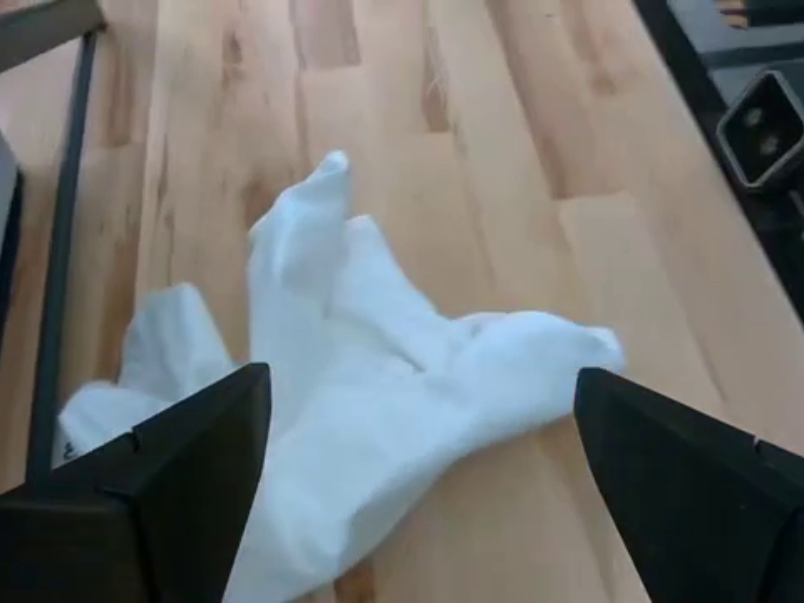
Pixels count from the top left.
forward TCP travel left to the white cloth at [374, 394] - 10 cm
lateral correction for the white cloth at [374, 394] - left: 1 cm
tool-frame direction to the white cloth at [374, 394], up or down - down
